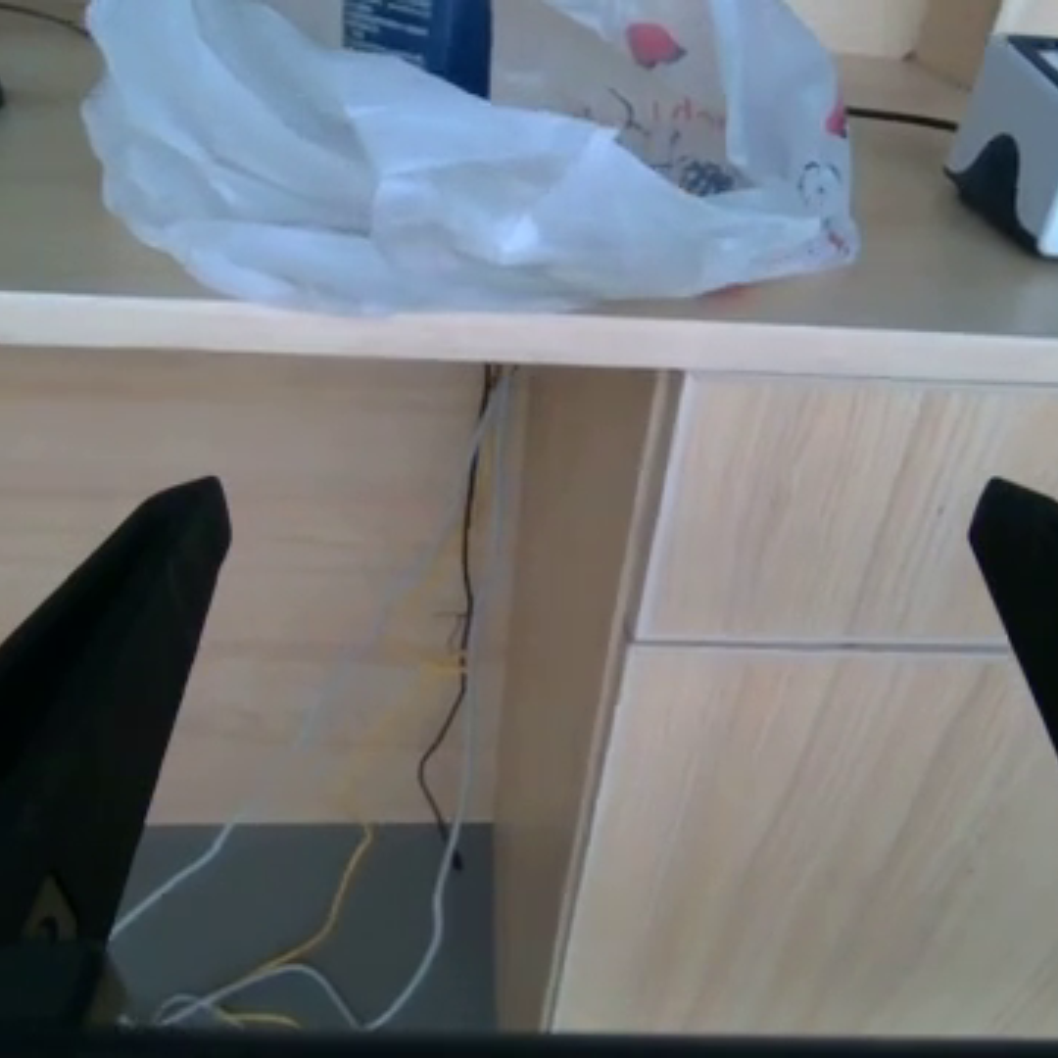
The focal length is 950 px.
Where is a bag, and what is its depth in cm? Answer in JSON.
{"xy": [345, 189], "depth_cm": 28.7}
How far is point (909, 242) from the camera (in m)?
0.387
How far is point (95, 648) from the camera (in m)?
0.093
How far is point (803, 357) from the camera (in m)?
0.319
